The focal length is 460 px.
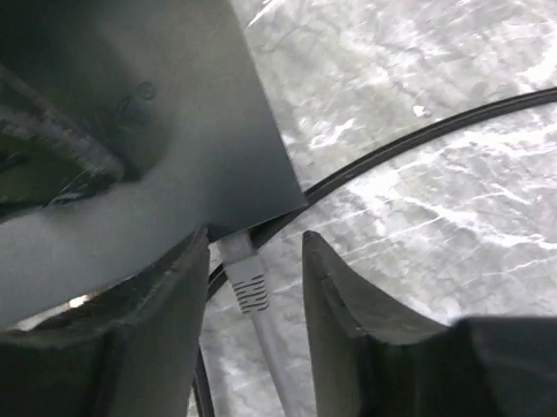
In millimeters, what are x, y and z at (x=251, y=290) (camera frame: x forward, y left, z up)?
(164, 10, -29)

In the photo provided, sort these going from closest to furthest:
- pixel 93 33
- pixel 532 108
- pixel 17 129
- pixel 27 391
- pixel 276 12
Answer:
pixel 27 391, pixel 17 129, pixel 93 33, pixel 276 12, pixel 532 108

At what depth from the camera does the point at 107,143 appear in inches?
5.59

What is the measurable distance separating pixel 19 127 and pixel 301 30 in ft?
0.384

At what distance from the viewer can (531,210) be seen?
0.640ft

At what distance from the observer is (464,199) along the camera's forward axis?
19.0cm

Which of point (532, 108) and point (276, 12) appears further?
point (532, 108)

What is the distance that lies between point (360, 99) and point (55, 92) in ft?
0.357

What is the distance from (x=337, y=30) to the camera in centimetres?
17.0

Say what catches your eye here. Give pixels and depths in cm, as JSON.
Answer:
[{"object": "switch port", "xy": [221, 225], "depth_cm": 15.2}, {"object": "grey plug", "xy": [250, 282], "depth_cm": 16.0}]

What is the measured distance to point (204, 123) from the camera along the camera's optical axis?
146mm

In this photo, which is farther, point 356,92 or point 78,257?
point 356,92

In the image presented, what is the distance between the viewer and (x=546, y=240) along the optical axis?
0.199 meters

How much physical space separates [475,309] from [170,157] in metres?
0.145

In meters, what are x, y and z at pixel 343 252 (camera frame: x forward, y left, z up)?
(0.187, -0.026, -0.018)

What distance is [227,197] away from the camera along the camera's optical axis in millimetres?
151

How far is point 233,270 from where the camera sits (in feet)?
0.515

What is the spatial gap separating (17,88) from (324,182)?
11.8 centimetres
